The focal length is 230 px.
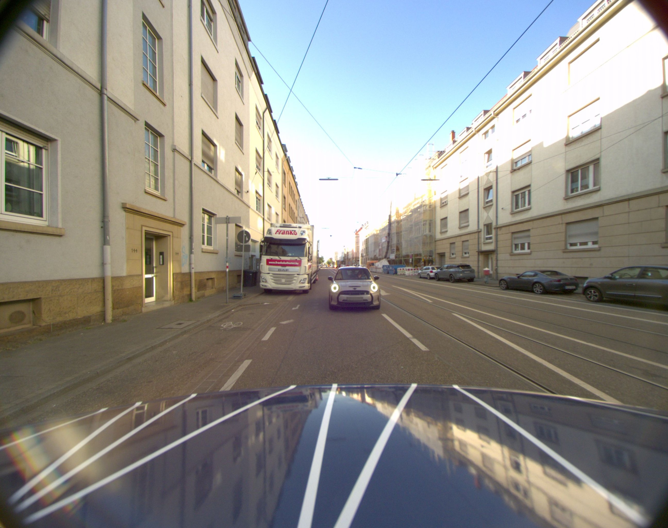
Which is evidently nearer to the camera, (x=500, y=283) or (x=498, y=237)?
(x=500, y=283)

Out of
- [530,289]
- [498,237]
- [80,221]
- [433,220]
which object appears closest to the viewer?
[80,221]

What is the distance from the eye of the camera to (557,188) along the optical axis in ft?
48.9

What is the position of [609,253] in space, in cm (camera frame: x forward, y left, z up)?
(1213, -1419, 70)

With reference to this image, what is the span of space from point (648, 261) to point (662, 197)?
9.24ft

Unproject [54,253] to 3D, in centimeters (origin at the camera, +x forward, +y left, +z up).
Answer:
(456, 546, 25)

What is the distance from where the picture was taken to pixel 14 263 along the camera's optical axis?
399 centimetres

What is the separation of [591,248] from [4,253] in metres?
21.9

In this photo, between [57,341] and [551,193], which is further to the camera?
[551,193]

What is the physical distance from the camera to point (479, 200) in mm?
22240

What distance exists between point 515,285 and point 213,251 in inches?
648

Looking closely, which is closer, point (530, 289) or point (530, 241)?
point (530, 289)

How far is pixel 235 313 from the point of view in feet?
26.3

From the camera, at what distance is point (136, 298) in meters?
6.52

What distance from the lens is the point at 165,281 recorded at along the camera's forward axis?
25.7 feet

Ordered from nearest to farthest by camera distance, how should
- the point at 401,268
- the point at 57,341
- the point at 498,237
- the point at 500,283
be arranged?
the point at 57,341 < the point at 500,283 < the point at 498,237 < the point at 401,268

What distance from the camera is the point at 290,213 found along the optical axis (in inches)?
1406

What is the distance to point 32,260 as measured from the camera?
13.9ft

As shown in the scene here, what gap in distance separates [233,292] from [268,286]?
277cm

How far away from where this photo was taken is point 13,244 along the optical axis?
3971mm

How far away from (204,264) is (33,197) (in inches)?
230

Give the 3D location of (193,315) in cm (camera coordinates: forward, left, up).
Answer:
(723, 437, -150)

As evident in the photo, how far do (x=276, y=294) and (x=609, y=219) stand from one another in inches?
709
